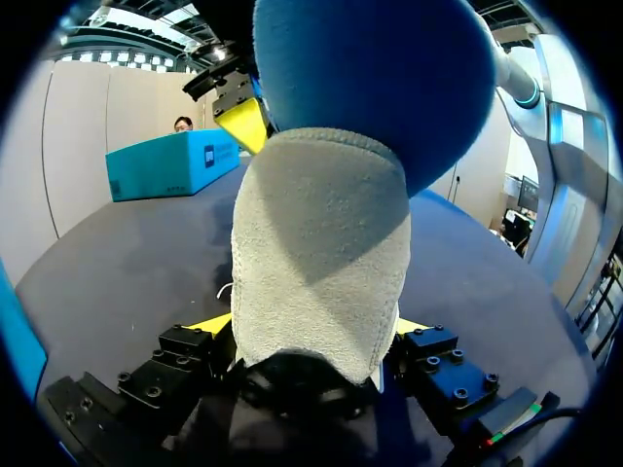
<question>Find the depth of pixel x=452, y=232. I need it in m.</question>
<answer>0.296 m</answer>
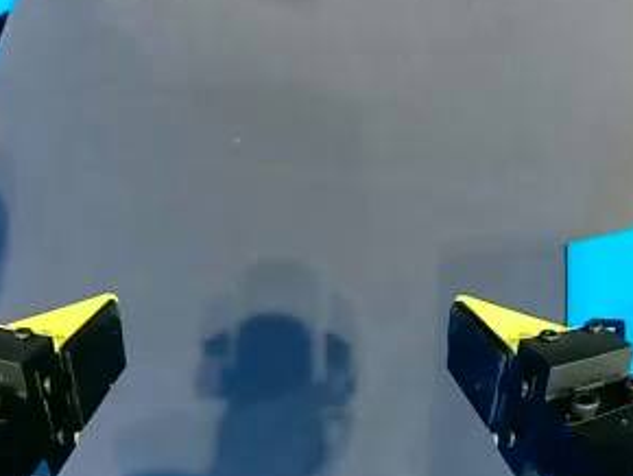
<question>Find the depth of pixel x=337, y=389. I need it in m.</question>
<answer>0.409 m</answer>
